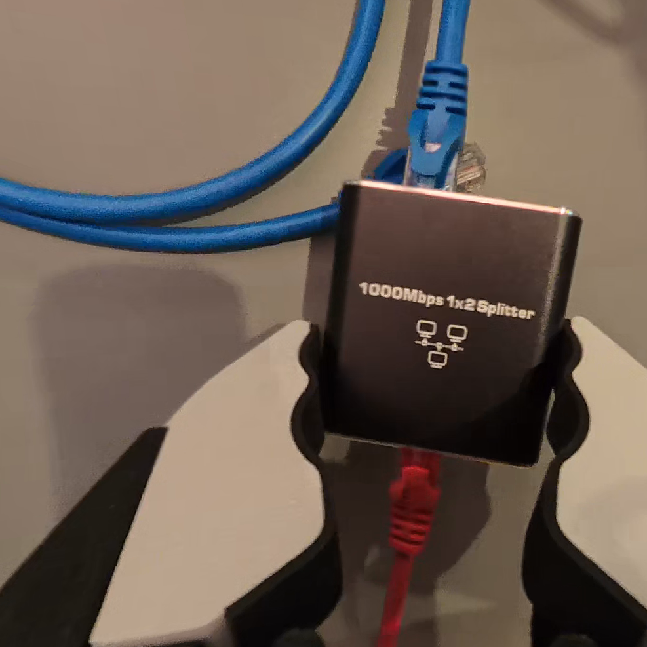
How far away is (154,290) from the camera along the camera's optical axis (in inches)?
5.91

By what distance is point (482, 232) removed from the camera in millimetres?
107

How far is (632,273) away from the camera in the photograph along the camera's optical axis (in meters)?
0.155

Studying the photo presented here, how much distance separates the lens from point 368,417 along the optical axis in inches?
4.59

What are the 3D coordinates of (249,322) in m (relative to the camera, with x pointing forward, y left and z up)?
(0.152, 0.017, -0.001)

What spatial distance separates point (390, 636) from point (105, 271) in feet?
0.396

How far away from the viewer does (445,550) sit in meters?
0.167

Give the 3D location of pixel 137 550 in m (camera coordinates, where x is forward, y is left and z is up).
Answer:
(0.075, 0.023, -0.030)

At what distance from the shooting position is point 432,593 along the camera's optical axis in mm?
169

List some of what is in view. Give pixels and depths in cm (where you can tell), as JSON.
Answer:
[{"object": "blue cord", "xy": [436, 111]}, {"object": "red cord", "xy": [408, 540]}, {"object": "black switch", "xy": [446, 329], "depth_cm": 11.1}]

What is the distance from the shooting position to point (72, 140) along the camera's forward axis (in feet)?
0.472

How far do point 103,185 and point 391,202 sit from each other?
0.243ft

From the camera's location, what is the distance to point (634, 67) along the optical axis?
0.477ft
